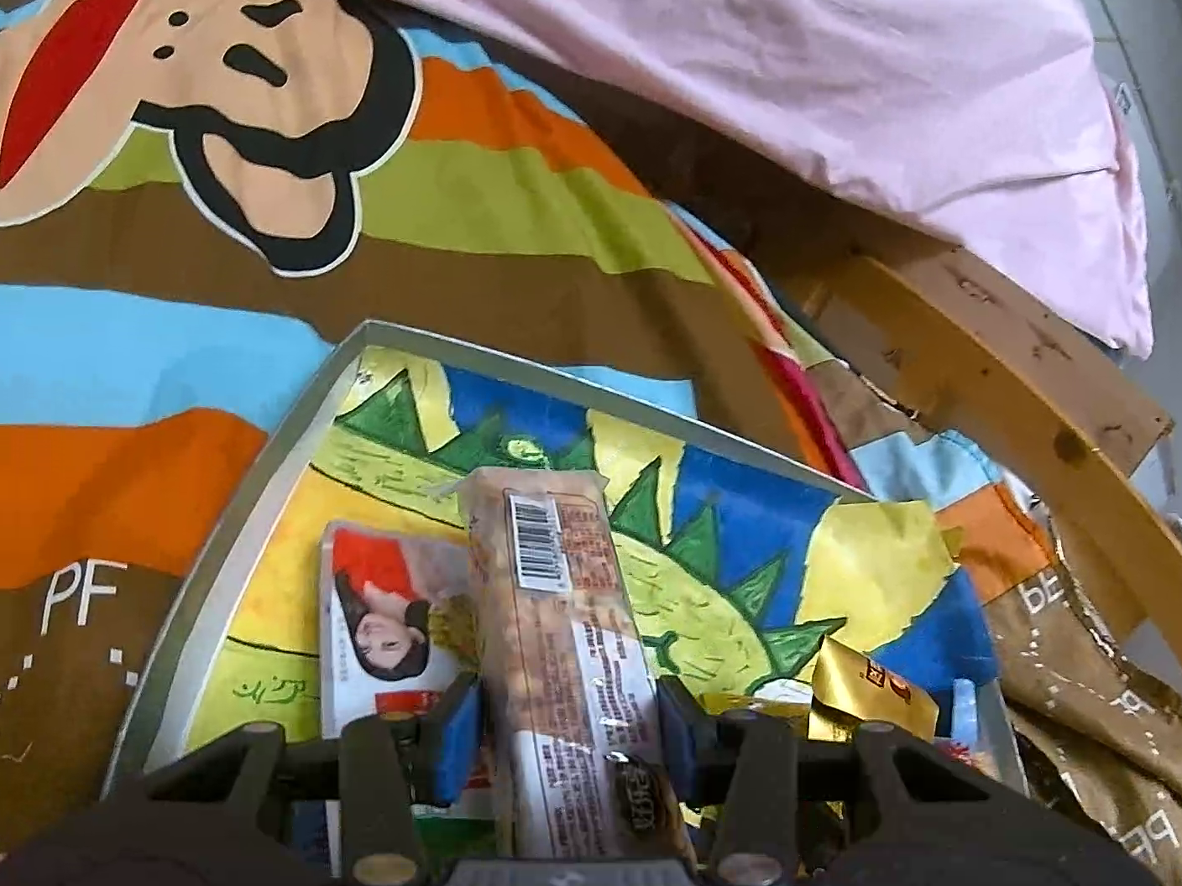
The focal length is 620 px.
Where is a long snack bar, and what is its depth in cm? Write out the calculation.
Position in the image: (562, 628)
Endpoints: (481, 671), (643, 653)
Apparent size = sqrt((643 - 481)**2 + (671 - 653)**2) = 163 px
Actual size ~ 3.8 cm
Depth = focal length * actual size / apparent size = 620 * 3.8 / 163 = 14.5 cm
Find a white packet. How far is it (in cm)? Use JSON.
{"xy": [385, 628], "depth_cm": 19.6}
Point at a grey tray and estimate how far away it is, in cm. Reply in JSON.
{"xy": [226, 577], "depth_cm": 18.1}
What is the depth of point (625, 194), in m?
0.36
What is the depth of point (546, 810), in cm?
11.4
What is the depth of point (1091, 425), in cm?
35.9
